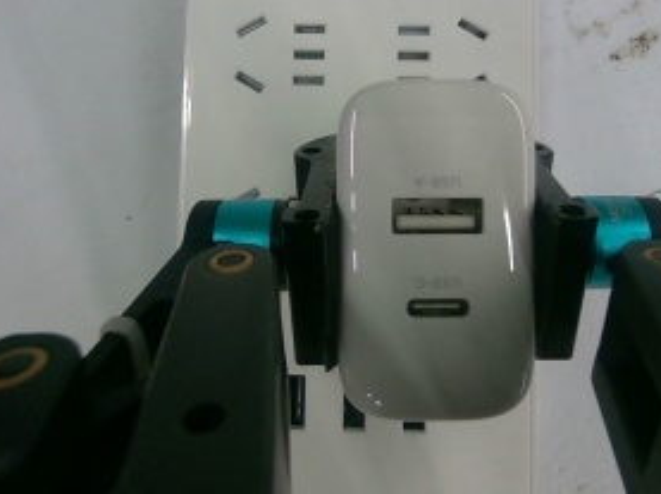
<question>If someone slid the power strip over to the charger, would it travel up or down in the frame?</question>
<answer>Down</answer>
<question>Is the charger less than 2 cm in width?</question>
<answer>No</answer>
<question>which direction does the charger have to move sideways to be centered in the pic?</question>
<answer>Left</answer>
